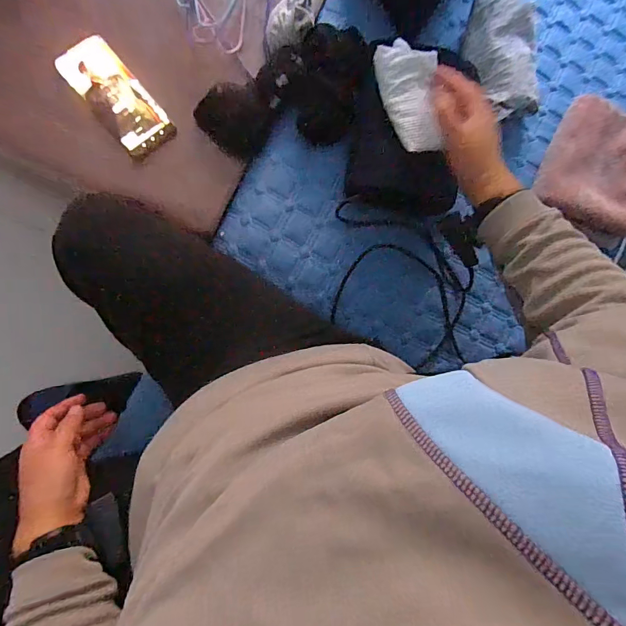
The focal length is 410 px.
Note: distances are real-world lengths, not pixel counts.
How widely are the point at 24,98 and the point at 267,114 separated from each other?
32.8 cm

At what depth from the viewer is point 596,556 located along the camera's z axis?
14.0cm

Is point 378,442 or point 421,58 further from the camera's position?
point 421,58

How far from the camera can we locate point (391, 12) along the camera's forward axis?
0.56 metres

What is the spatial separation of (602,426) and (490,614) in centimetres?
9.5

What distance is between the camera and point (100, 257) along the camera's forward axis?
51.8cm

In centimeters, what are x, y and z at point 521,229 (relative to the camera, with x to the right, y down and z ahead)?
(21.7, -8.7, 41.8)

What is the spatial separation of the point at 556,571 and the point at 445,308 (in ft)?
1.59

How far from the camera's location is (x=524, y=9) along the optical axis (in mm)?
588

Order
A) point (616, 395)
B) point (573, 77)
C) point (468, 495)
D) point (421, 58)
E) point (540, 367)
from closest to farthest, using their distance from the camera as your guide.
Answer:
point (468, 495)
point (616, 395)
point (540, 367)
point (421, 58)
point (573, 77)

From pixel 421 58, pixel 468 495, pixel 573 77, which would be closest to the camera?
pixel 468 495

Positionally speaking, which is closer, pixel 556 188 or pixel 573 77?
pixel 556 188

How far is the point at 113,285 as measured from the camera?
0.52 metres

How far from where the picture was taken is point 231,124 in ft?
1.86

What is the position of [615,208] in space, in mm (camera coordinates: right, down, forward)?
(460, -159, 609)

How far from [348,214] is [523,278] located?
251 mm

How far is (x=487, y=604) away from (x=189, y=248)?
0.52 meters

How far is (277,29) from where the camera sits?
1.838 ft

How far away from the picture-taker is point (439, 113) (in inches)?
18.36

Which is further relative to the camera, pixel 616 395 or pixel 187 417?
pixel 187 417

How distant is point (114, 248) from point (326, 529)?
46.3cm

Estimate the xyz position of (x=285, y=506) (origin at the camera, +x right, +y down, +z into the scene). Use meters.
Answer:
(-0.015, 0.103, 0.216)

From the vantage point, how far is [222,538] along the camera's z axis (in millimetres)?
235
